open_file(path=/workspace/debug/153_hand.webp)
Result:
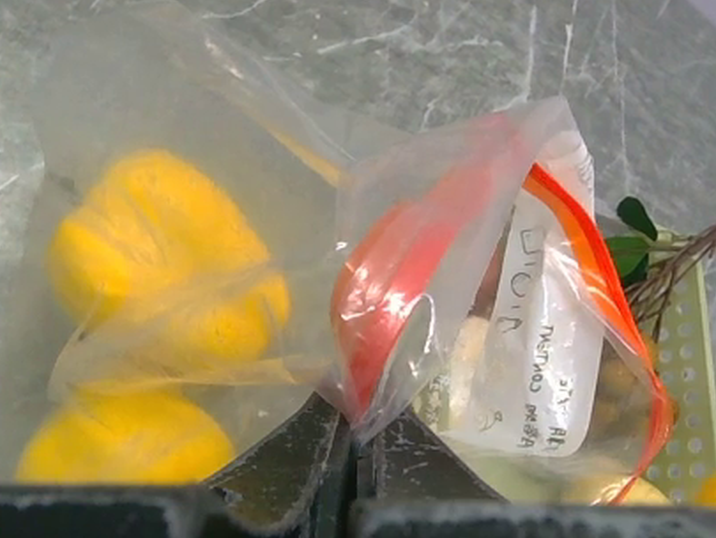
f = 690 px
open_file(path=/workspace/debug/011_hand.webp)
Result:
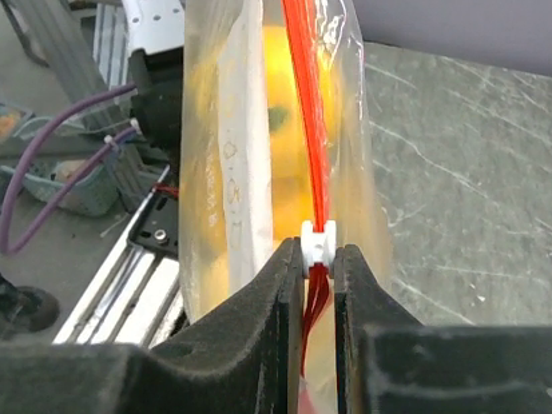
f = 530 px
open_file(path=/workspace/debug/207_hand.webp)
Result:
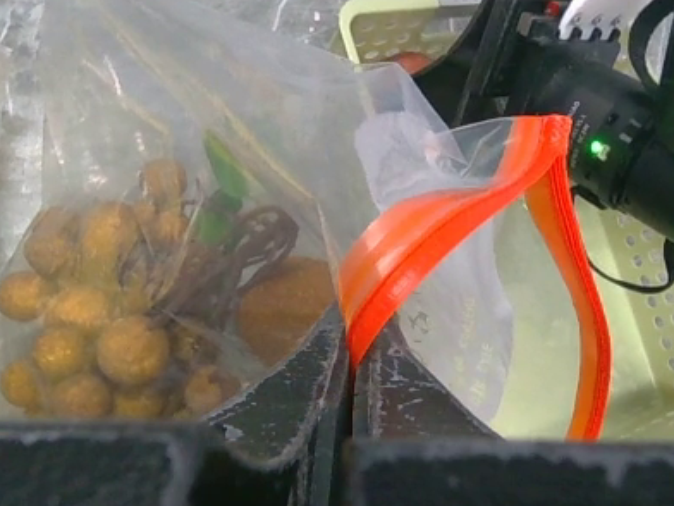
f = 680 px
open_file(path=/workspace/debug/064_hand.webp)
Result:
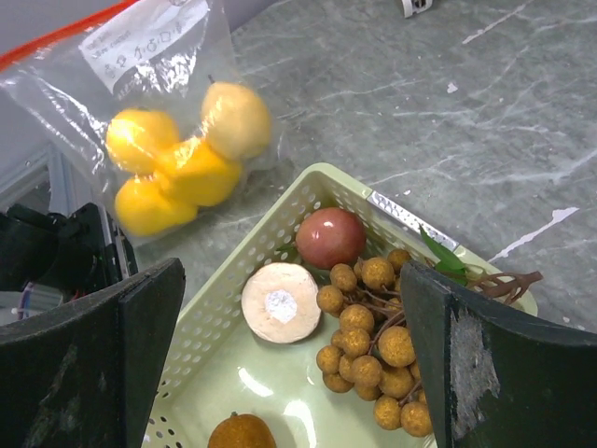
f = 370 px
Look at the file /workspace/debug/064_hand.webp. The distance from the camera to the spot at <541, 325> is 75 mm.
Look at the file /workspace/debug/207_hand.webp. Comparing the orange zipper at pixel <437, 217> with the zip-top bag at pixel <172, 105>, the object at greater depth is the zip-top bag.
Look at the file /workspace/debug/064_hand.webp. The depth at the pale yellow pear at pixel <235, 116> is 360 mm.
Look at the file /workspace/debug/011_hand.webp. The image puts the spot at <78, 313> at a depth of 469 mm.
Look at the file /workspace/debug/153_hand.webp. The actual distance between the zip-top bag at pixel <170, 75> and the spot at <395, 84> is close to 151 mm.
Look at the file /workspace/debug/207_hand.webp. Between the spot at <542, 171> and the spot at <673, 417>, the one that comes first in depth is the spot at <542, 171>.
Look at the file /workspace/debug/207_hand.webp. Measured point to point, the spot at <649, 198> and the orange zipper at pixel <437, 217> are 195 mm apart.
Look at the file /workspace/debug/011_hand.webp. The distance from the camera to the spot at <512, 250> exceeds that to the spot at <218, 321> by 366 mm.
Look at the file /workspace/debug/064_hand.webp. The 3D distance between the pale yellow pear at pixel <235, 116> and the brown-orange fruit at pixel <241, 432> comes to 284 mm.
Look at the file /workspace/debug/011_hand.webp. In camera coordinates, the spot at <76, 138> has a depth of 1136 mm.
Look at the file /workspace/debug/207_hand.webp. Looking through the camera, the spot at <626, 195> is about 288 mm away.
